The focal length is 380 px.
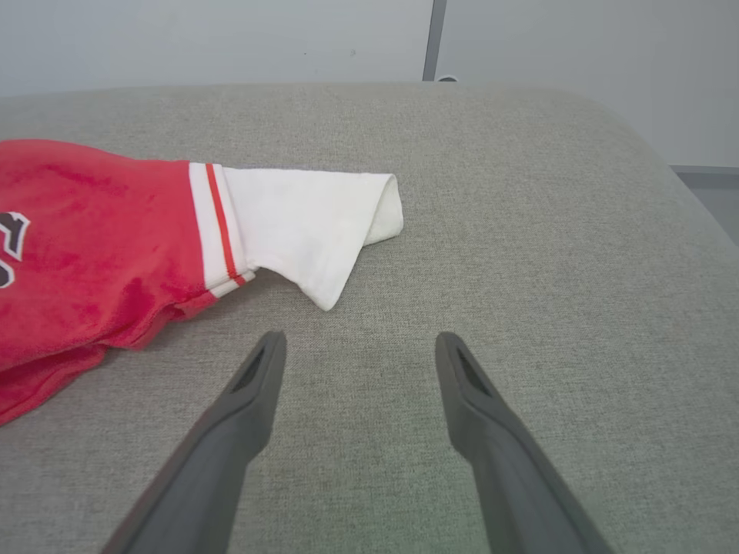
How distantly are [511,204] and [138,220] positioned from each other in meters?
0.211

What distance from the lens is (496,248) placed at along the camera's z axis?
220 mm

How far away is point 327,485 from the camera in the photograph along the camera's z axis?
0.145m

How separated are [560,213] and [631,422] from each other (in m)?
0.129

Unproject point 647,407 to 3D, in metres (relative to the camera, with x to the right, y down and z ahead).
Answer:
(0.126, 0.059, 0.173)

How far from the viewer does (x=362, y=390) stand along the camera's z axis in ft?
0.546

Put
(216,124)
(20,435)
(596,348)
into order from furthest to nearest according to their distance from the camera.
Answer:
(216,124), (596,348), (20,435)

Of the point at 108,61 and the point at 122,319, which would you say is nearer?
the point at 122,319

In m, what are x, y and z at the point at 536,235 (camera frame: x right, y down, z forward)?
(0.099, -0.024, 0.229)

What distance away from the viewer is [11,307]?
14.3 cm

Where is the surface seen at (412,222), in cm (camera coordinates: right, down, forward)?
(2.5, -3.2, 22.7)

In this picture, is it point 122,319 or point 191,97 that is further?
point 191,97

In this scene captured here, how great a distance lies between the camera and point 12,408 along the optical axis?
148 mm

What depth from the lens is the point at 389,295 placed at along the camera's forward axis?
0.639ft

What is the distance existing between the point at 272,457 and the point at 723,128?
3.193 feet

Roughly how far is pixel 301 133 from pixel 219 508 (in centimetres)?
26.0

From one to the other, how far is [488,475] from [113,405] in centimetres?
15.6

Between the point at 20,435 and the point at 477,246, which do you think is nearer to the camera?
the point at 20,435

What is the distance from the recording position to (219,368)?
0.167 metres

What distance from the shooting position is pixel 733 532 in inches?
5.74

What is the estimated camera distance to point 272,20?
463mm

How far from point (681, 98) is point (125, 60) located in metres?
0.883

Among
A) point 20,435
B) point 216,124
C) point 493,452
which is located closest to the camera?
point 493,452
